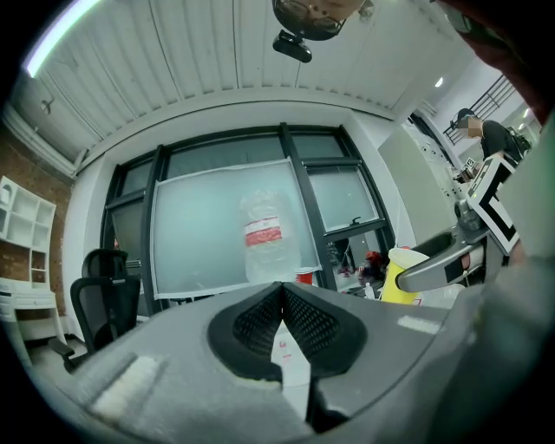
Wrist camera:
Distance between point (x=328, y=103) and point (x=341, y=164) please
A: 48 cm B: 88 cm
B

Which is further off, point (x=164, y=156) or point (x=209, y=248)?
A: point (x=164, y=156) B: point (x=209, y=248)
A

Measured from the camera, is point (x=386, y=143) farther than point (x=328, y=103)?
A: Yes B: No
B

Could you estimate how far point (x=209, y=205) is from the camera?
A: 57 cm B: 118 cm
B

